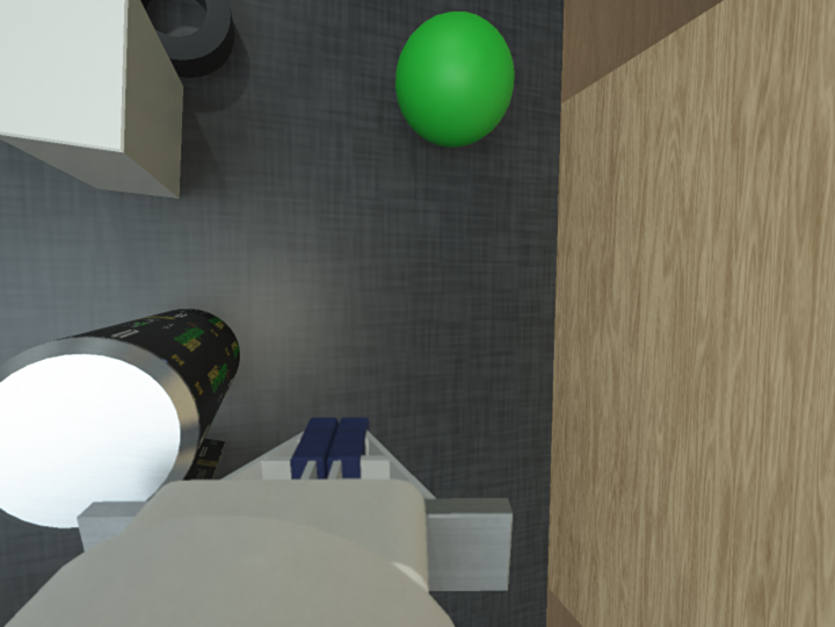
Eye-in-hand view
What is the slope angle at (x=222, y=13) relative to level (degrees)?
0 deg.
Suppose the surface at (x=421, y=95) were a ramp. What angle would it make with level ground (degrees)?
63 deg.
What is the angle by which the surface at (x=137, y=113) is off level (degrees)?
90 deg.
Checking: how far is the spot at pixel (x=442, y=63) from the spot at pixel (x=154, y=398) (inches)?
8 inches.
